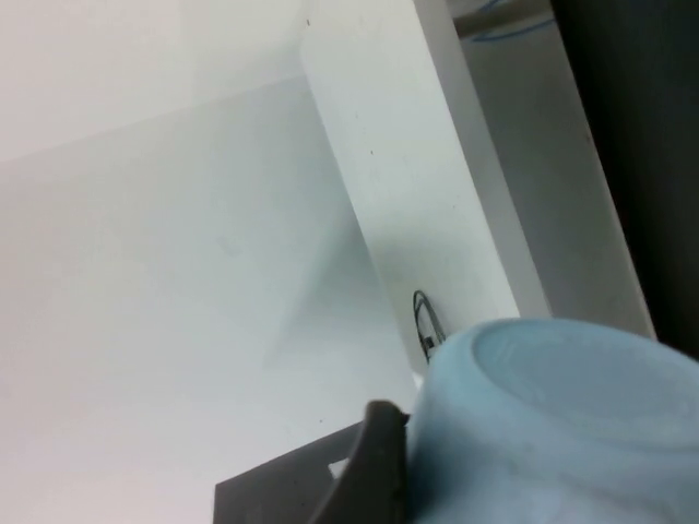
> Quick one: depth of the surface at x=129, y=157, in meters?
I'd estimate 1.070 meters.
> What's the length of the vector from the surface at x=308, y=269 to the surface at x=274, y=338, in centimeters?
13.4 centimeters or so.
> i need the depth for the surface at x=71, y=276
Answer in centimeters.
Roughly 106.9 centimeters.
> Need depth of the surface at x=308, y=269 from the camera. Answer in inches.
44.5 inches or so.
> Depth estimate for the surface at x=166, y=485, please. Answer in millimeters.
Maybe 1119 millimeters.
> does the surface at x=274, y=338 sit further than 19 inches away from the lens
Yes
